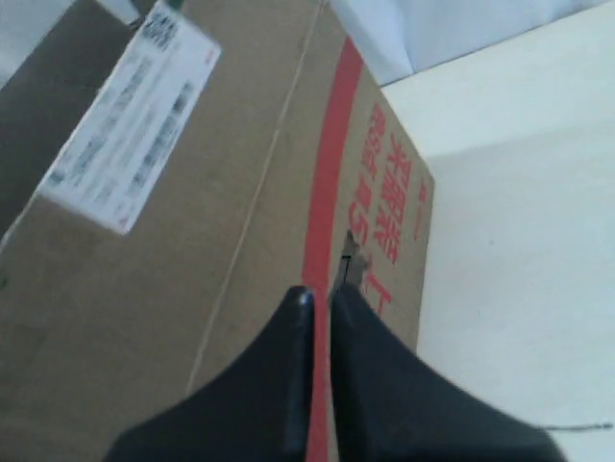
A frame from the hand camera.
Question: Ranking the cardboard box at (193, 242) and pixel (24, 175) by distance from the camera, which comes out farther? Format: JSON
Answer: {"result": "pixel (24, 175)"}

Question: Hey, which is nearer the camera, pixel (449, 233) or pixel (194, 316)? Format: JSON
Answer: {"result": "pixel (194, 316)"}

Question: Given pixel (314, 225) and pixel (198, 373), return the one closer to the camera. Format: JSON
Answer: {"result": "pixel (198, 373)"}

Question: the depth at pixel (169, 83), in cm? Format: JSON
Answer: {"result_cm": 18.5}

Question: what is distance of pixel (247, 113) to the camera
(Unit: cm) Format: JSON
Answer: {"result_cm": 20.3}

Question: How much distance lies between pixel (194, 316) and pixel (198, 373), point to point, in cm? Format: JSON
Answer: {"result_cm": 2.2}

